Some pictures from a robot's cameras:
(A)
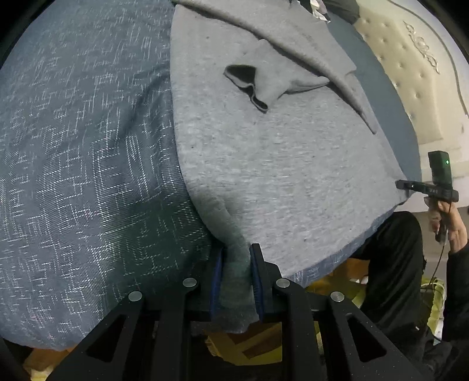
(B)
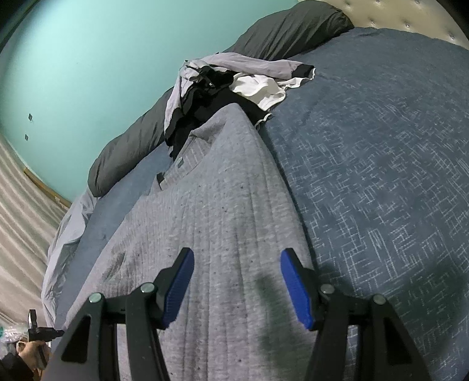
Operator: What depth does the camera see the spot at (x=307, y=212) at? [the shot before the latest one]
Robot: roughly 16.4 centimeters
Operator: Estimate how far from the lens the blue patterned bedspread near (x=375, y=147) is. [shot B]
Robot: roughly 17.2 centimeters
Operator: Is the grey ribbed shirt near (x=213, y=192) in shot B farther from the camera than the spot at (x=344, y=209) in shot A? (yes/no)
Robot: yes
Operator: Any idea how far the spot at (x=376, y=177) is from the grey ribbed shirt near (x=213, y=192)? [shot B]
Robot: roughly 19.2 centimeters
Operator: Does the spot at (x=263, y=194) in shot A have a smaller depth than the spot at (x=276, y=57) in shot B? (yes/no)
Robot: yes
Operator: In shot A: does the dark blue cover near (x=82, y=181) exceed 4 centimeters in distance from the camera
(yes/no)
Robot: yes
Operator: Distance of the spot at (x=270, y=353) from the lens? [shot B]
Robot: roughly 9.5 centimeters
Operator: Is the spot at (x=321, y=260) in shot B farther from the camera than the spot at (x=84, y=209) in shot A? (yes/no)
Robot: yes
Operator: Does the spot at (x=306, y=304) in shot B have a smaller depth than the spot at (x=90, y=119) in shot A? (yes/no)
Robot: yes
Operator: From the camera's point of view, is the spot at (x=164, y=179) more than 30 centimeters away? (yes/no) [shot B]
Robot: yes
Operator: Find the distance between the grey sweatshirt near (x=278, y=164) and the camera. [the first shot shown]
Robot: roughly 15.5 centimeters
